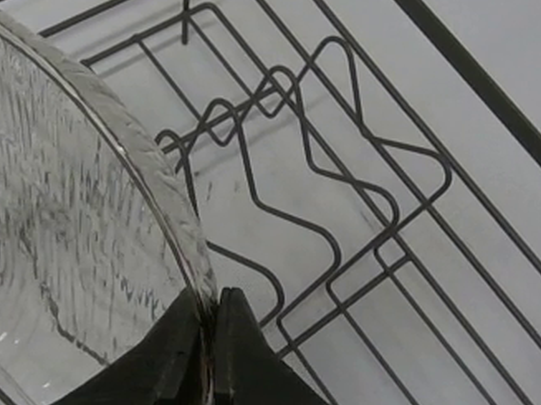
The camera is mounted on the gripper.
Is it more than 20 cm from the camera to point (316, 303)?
Yep
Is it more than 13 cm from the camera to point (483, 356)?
Yep
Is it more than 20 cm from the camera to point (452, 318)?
Yep
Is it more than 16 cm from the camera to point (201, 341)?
Nope
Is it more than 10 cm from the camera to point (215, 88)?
Yep
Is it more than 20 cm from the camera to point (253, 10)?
Yep
